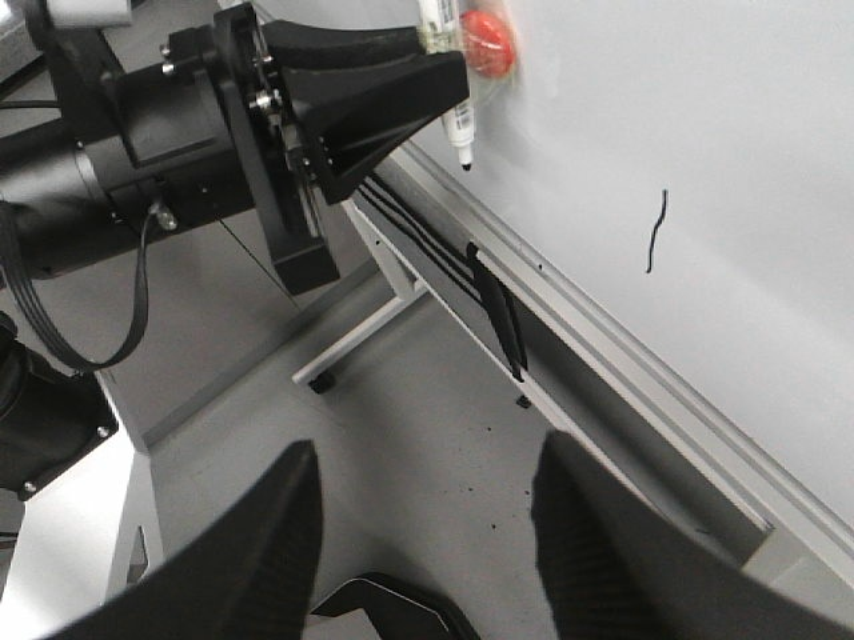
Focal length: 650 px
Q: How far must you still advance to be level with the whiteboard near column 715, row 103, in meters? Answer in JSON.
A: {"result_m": 0.098}
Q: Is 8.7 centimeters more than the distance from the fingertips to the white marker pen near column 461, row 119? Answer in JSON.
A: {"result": false}
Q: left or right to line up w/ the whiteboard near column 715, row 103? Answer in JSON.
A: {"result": "right"}
